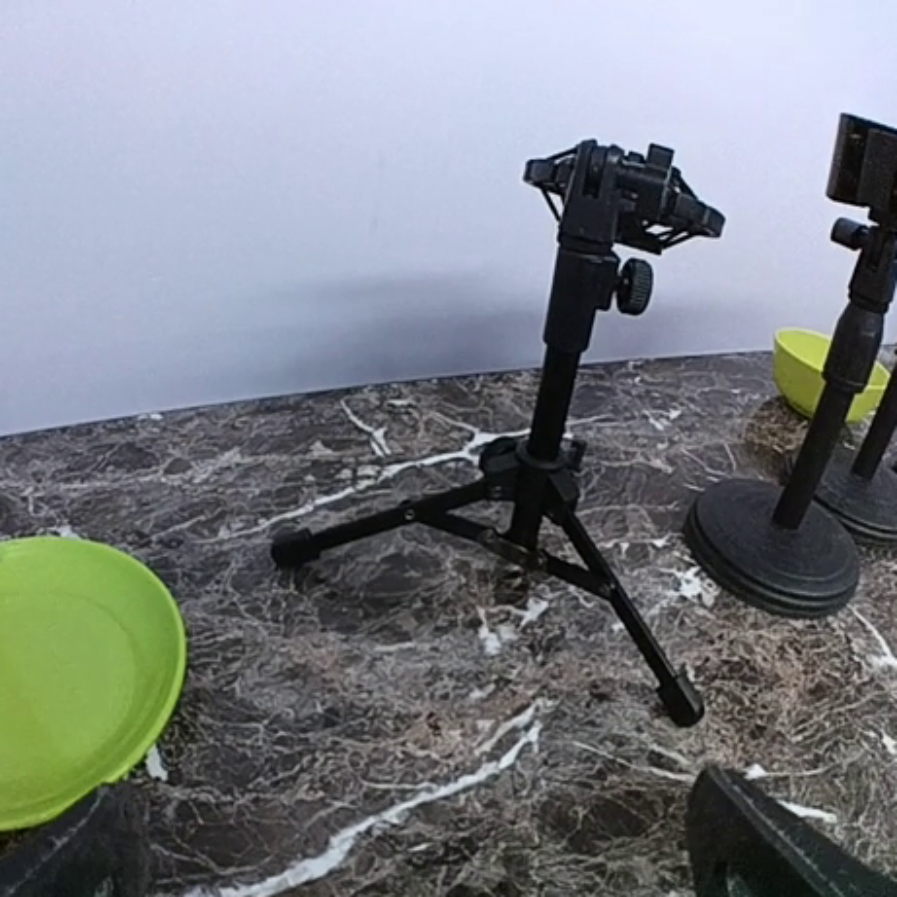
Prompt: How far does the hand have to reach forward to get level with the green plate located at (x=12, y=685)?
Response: Approximately 4.2 in.

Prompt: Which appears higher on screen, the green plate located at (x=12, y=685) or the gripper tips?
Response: In the picture, the green plate located at (x=12, y=685) appears higher than the gripper tips.

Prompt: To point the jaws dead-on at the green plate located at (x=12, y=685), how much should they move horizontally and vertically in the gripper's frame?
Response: Move 6.2 in left and 3.2 in down.

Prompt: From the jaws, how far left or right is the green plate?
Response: Best guess: 6.2 in left.

